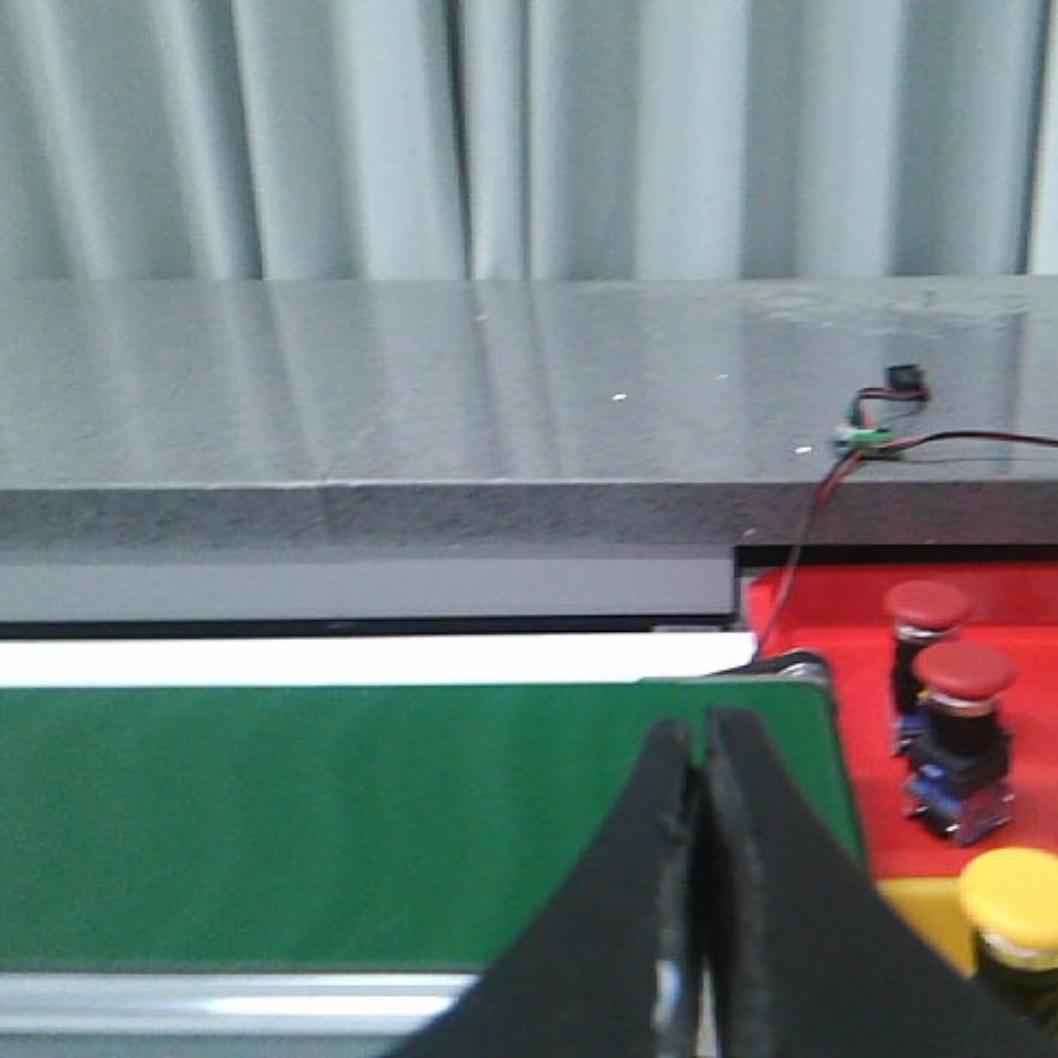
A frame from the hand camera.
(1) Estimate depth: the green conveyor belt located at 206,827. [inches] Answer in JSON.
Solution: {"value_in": 14.1}
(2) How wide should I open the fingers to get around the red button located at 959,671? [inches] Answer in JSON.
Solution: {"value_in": 1.5}
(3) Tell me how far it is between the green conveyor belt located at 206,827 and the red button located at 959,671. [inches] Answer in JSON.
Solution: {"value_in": 10.8}
